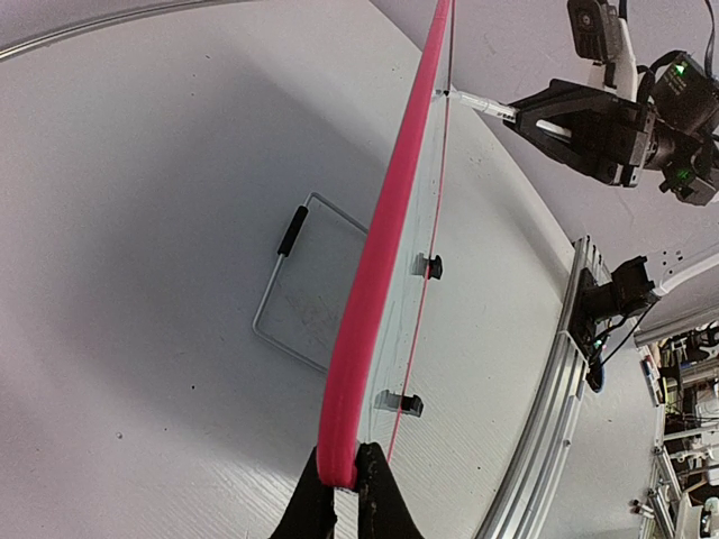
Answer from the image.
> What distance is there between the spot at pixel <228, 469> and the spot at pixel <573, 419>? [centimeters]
Close to 49.2 centimeters.
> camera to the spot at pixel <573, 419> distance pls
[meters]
Maybe 0.475 meters.
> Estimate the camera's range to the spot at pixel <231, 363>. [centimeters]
That's 27.9 centimeters.
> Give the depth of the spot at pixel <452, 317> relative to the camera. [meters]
Estimated at 0.429 meters.
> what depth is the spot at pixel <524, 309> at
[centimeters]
I'd estimate 52.2 centimeters.
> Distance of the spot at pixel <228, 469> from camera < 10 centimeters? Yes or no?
No
